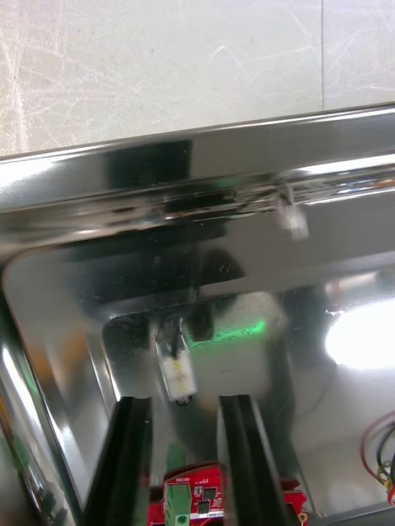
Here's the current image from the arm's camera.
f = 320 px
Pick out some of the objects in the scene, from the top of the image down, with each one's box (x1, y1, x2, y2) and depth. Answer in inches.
1. metal tray: [0, 106, 395, 525]; 4.6 in
2. red circuit board: [146, 464, 308, 526]; 5.7 in

